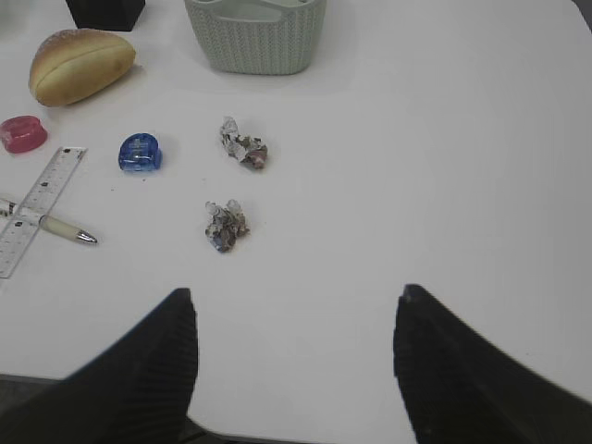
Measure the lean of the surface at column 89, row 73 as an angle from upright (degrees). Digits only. 3
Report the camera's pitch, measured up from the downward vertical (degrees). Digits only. 35
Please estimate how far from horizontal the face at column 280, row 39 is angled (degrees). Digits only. 81
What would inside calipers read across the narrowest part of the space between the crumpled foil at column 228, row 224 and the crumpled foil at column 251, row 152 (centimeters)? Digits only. 4.8
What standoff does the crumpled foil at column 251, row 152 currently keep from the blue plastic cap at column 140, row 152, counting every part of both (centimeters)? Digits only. 5.8
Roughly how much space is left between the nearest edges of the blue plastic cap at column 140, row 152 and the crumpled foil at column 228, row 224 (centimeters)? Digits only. 8.3
